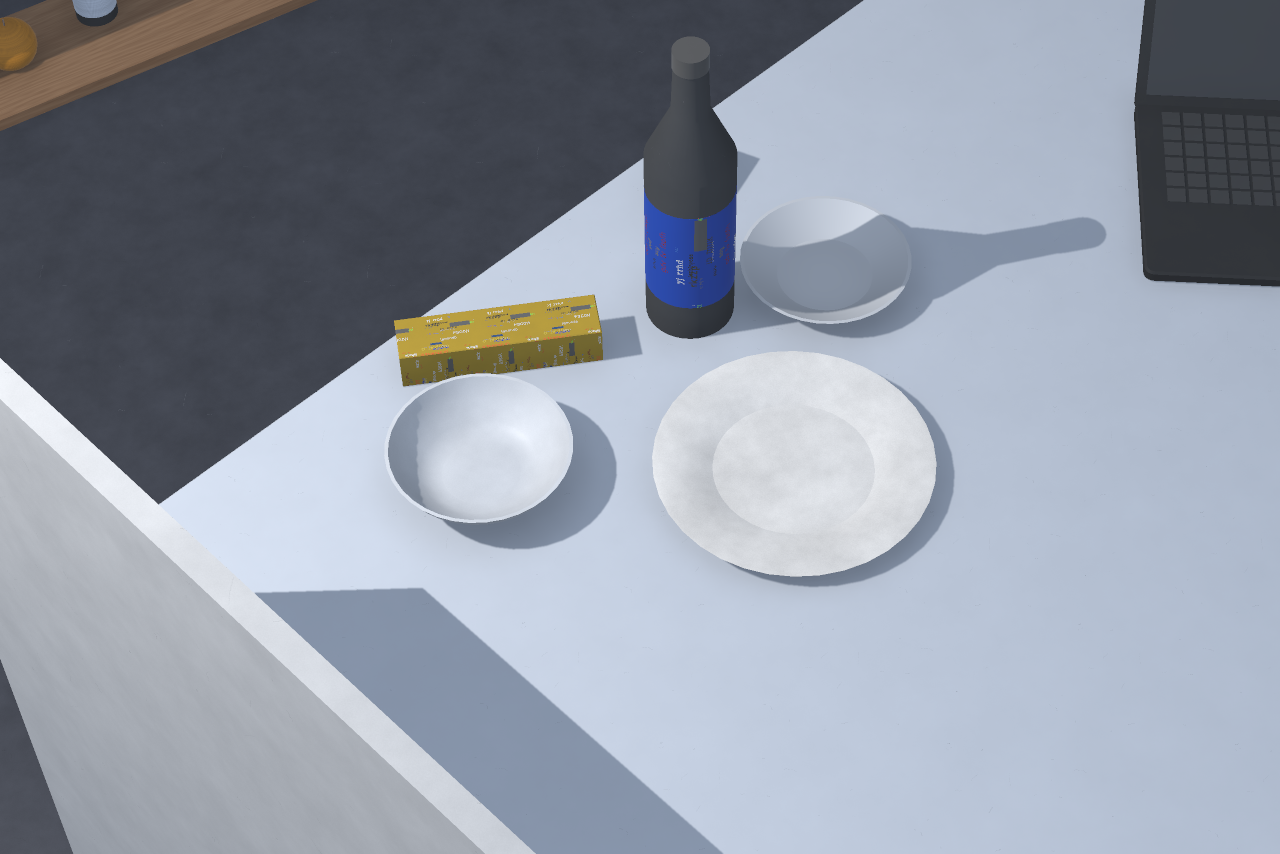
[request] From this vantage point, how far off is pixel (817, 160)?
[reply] approx. 2.36m
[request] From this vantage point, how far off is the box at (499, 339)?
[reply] approx. 2.18m
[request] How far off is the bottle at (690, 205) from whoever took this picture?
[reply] approx. 2.10m
